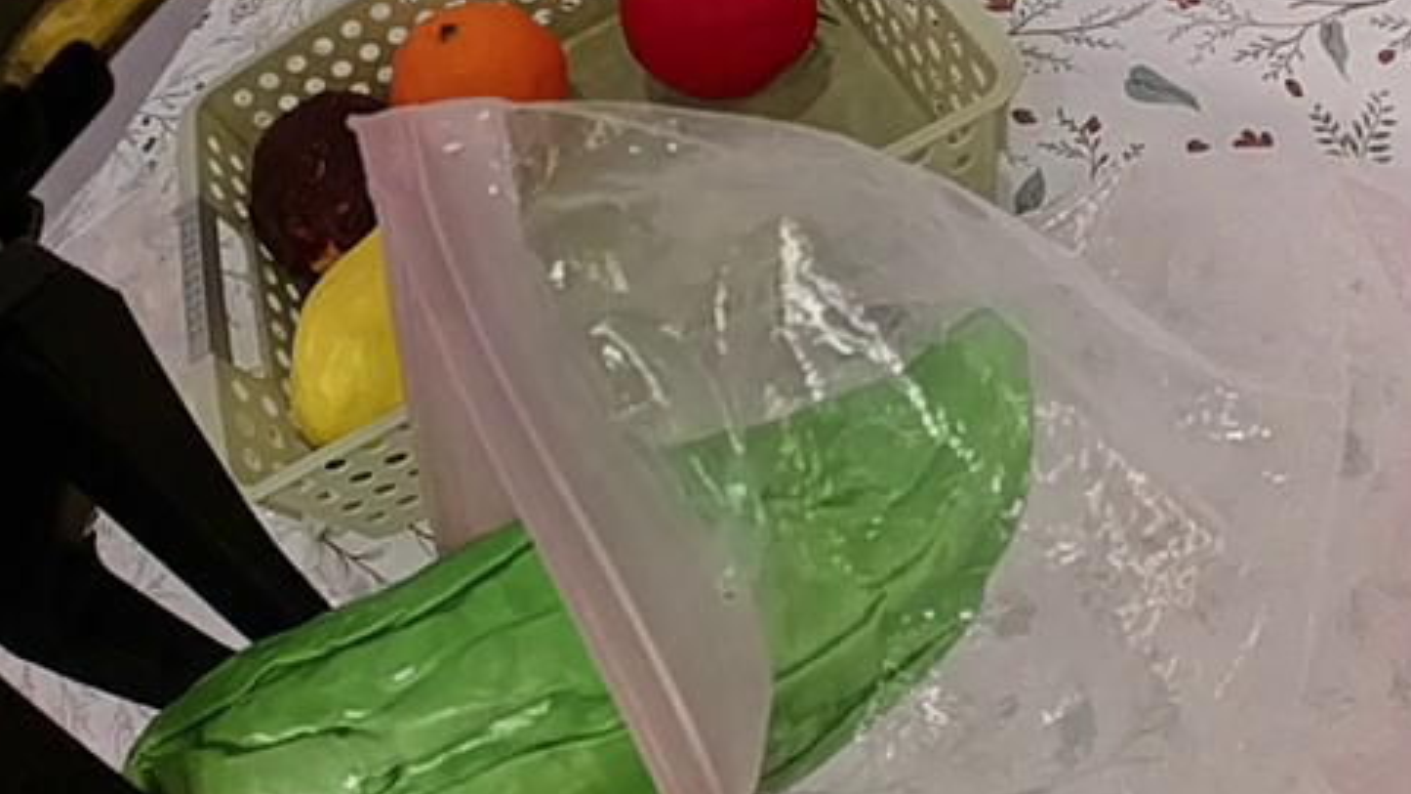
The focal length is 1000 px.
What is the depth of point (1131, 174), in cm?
34.7
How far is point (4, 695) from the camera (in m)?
0.077
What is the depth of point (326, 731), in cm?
9.1
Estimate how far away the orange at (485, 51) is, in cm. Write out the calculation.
Real span ≈ 6.8 cm
Edges: (398, 54), (562, 50)
Span in the image = sqrt((562 - 398)^2 + (54 - 50)^2) = 164 px
Distance = focal length * real span / span in the image = 1000 * 6.8 / 164 = 41.5 cm
